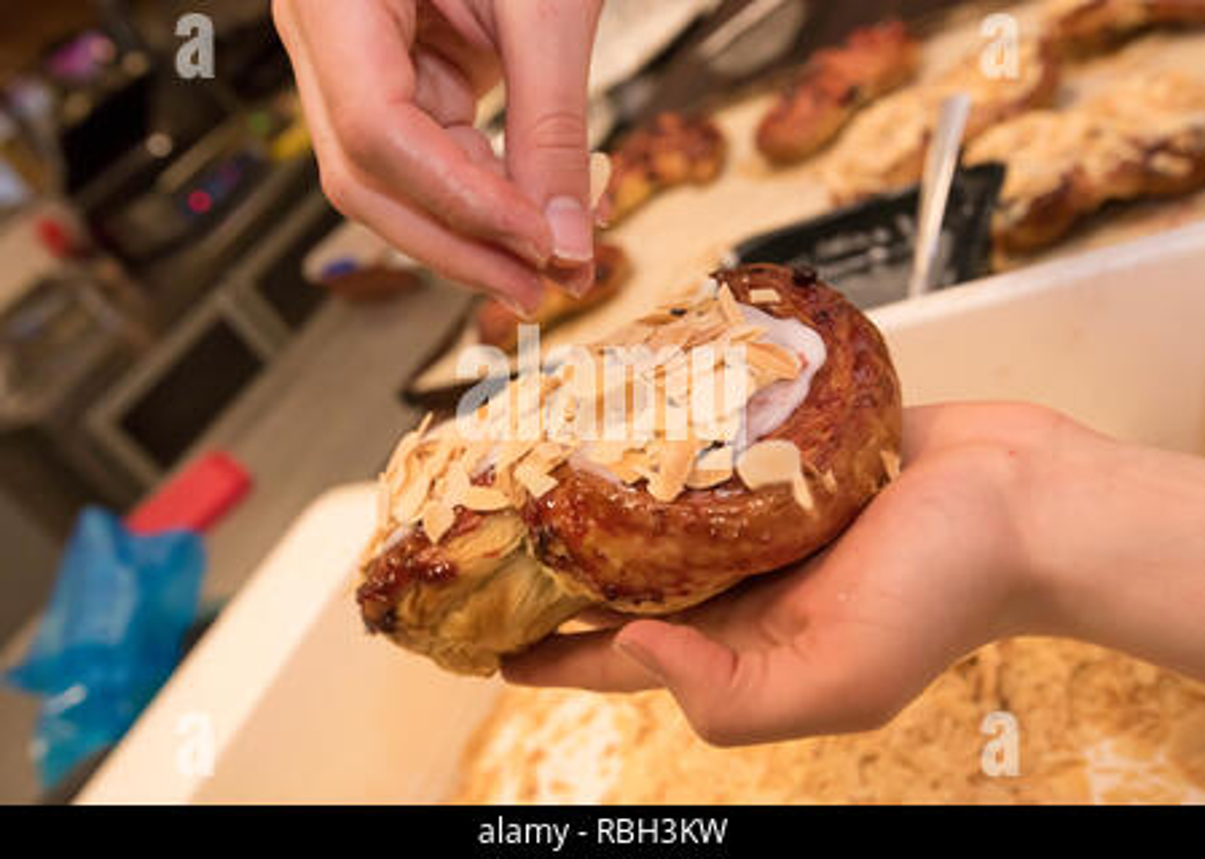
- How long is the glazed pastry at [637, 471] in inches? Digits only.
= 6.8
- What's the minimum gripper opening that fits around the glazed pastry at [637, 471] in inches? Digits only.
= 3.2
